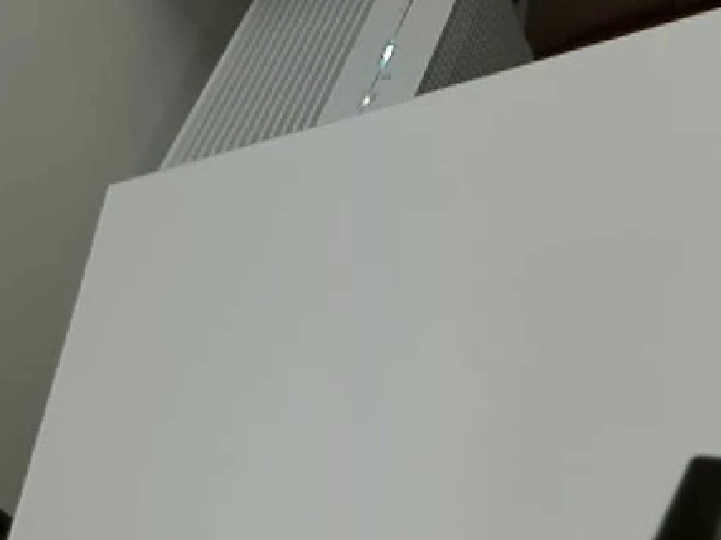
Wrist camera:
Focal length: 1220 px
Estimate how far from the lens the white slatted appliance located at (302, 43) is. 1.199 metres.
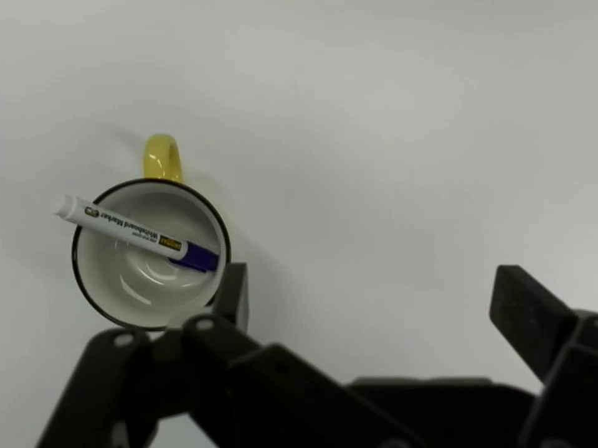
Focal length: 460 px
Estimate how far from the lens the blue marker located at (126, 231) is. 0.290 metres.
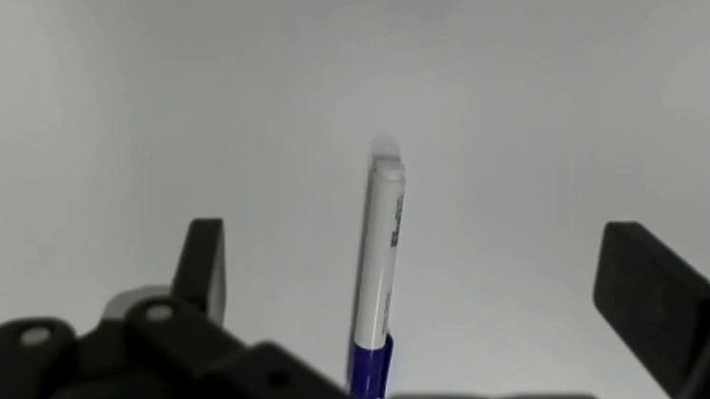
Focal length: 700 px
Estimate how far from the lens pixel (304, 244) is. 0.340 metres.
